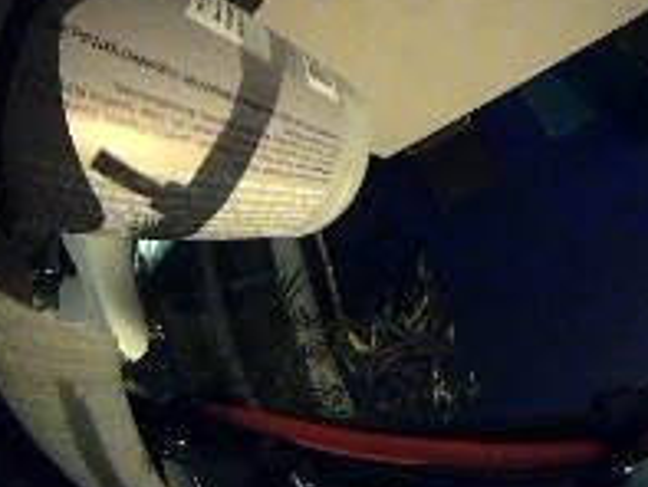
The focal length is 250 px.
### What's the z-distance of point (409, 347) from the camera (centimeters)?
105.6 cm

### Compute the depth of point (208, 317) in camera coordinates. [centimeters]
213.1 cm

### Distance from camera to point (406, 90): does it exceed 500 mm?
No

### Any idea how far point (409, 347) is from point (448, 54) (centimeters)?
110.7 cm

